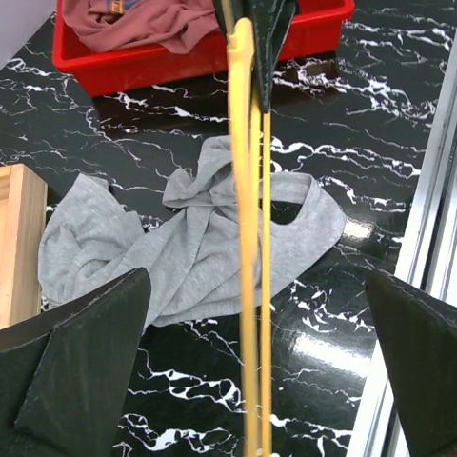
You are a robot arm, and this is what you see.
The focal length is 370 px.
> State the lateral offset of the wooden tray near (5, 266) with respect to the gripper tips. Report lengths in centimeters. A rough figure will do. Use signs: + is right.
-29
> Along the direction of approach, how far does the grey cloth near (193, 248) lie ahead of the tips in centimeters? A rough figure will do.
19
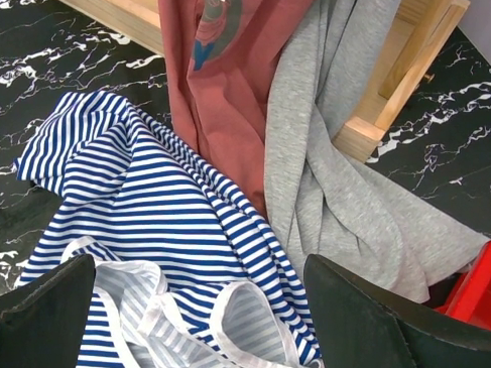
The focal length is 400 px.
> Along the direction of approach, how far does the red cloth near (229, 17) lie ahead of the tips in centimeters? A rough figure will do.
25
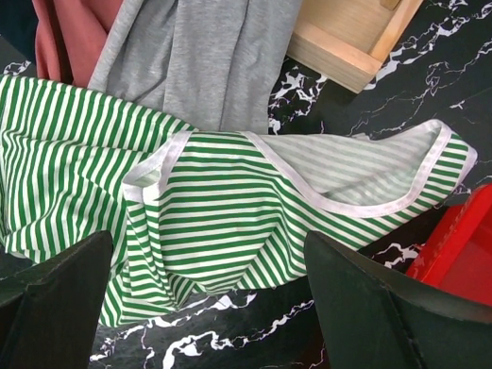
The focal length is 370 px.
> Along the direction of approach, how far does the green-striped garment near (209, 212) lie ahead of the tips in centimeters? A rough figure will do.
12
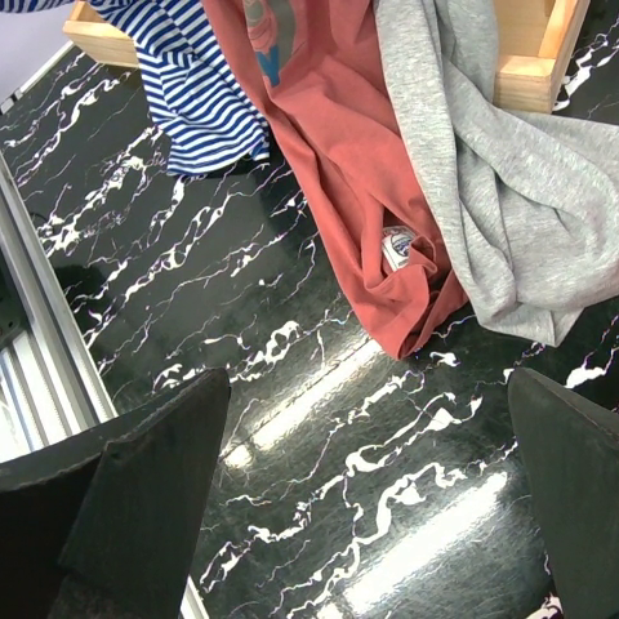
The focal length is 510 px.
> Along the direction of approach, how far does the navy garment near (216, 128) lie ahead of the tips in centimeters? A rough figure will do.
39
